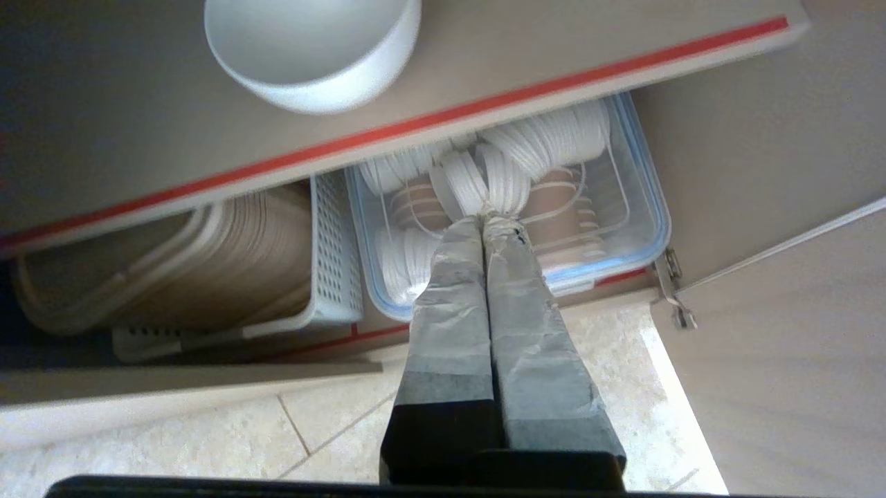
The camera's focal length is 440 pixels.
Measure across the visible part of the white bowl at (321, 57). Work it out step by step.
Physical span ~ 10.0 cm
Edges: (215, 57), (408, 57)
Apparent span = 408 - 215 = 193 px
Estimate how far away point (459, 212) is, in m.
0.48
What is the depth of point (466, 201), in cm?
47.6
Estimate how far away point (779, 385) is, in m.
0.36
